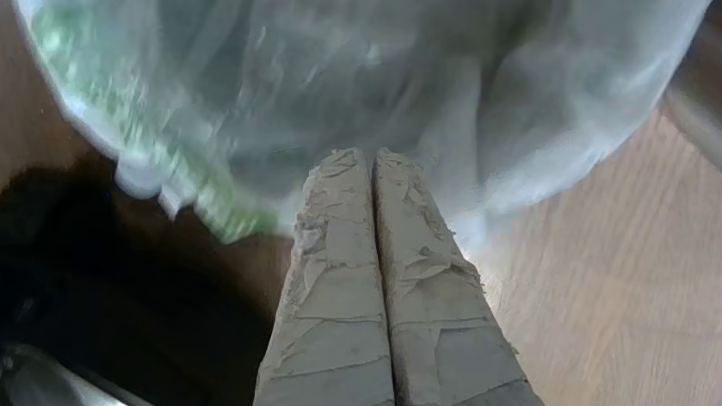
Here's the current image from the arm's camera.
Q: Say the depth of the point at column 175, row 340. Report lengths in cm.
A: 44.7
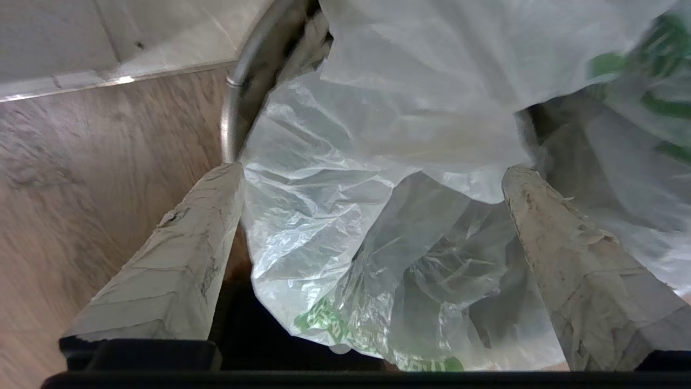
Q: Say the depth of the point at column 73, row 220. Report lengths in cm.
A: 56.5
